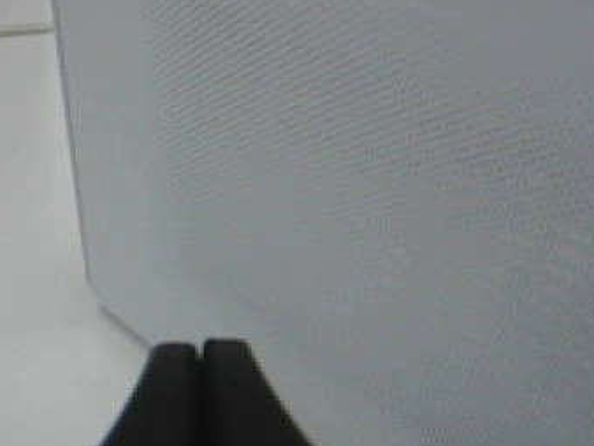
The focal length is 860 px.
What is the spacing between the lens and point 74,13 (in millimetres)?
272

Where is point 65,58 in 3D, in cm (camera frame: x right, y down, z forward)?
(-7.9, -5.7, 29.1)

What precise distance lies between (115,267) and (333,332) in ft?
0.385

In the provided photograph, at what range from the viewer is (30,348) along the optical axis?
378 mm

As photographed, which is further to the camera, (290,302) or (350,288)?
(290,302)

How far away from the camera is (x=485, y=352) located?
23.4 cm

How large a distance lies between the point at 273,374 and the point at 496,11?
17.7 centimetres

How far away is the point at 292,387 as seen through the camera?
12.27 inches

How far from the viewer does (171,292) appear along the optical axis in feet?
1.091

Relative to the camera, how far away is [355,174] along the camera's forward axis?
0.228 metres

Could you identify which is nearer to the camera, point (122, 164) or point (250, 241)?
point (250, 241)

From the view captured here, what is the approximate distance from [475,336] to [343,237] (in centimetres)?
4.3

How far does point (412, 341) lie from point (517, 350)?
0.034 m

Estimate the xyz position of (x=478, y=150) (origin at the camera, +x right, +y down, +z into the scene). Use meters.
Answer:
(0.040, -0.016, 0.199)

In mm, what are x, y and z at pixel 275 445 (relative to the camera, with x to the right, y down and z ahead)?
(-2, 23, 91)

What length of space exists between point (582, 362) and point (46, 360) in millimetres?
240

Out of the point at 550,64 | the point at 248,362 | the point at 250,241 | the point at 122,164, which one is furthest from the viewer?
the point at 122,164

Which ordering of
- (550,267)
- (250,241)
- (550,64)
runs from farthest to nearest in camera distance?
(250,241) > (550,267) > (550,64)

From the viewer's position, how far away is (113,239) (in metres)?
0.341

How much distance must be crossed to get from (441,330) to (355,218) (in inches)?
1.50

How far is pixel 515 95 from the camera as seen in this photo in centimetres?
18.5

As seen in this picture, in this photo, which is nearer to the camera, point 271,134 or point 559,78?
point 559,78

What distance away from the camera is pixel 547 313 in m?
0.212
